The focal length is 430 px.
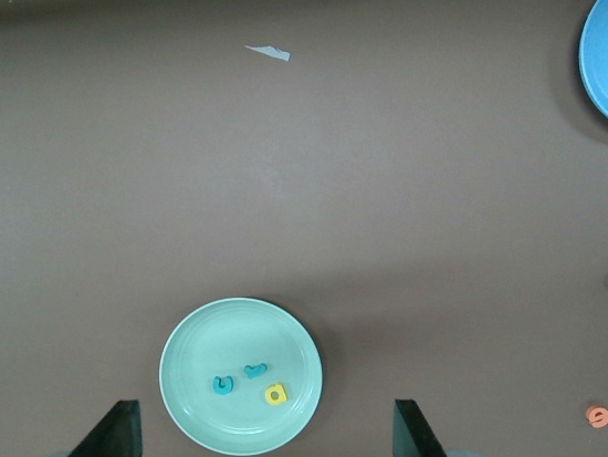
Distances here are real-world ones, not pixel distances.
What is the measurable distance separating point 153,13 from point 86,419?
0.515m

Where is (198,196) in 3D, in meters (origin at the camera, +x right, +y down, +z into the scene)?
(-0.130, -0.039, 0.527)

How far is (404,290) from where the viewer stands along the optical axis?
53.2 cm

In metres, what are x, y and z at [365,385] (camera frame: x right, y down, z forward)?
(0.077, 0.199, 0.535)

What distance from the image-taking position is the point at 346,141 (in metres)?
0.526

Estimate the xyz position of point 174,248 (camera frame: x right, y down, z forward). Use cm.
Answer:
(-16.2, 2.5, 52.9)

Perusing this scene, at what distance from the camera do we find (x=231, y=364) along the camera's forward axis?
530 millimetres

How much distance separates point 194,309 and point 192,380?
0.294 ft

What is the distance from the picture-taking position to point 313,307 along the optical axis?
1.745 feet

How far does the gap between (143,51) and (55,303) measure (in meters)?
0.331

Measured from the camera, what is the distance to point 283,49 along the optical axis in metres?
0.521

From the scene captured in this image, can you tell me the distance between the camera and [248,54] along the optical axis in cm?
52.1

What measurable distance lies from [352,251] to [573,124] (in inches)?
12.12

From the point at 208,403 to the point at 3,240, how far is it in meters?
0.329

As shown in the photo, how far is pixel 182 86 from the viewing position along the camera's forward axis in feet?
1.712

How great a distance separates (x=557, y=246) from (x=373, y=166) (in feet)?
0.816

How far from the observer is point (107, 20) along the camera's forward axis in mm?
518

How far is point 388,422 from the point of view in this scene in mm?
536
